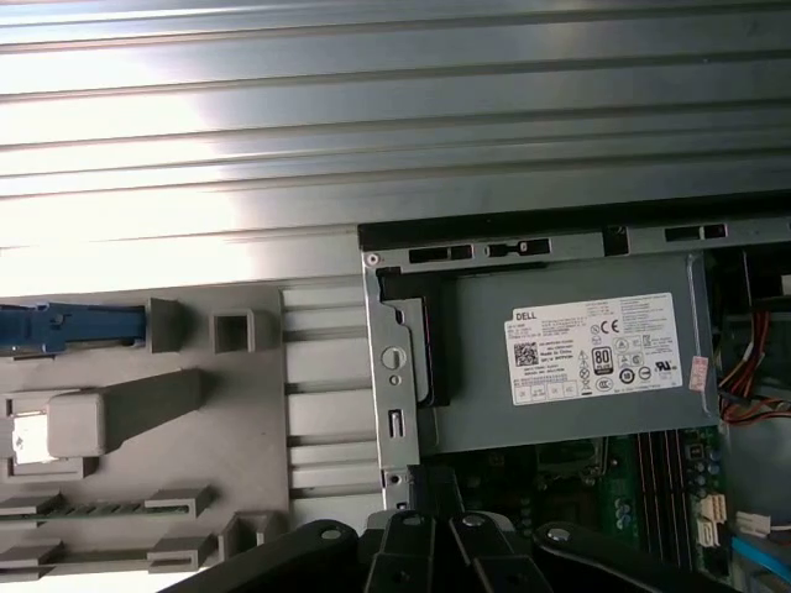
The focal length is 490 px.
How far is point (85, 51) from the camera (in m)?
0.377
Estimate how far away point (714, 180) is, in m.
0.380
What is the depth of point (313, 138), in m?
0.377
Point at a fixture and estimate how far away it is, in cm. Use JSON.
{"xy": [187, 409], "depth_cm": 34.3}
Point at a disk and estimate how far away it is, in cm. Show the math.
Pixel: (66, 326)
Opposite edges: (73, 304), (73, 346)
Size in the image = 346 - 304 = 42 px
Physical size ≈ 2.2 cm
Depth = focal length · physical size / size in the image = 490 · 2.2 / 42 = 25.7 cm
